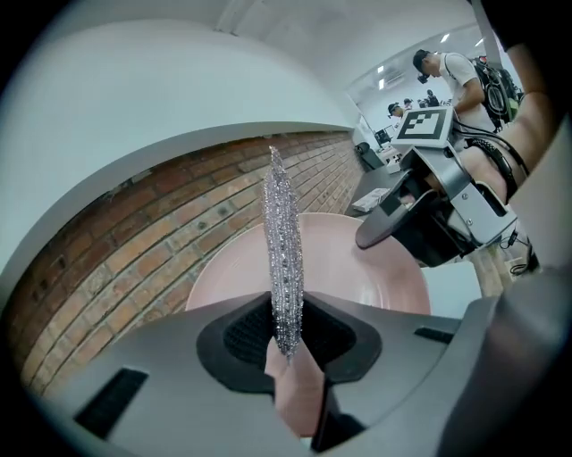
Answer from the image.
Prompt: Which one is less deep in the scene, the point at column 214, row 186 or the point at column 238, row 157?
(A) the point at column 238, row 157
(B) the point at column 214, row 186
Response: (B)

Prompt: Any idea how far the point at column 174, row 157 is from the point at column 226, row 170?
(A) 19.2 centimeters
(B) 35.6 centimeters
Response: (A)

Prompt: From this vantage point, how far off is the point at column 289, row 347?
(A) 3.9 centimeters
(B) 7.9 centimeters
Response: (B)

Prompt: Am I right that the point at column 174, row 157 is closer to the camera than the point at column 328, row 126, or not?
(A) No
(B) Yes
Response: (B)

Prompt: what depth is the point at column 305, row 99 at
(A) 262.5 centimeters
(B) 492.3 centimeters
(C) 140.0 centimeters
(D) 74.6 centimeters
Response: (D)

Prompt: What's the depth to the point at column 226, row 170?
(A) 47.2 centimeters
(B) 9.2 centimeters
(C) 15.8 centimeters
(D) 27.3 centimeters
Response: (A)

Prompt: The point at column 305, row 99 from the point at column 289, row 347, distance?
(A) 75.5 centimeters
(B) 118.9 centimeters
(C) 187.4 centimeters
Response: (B)

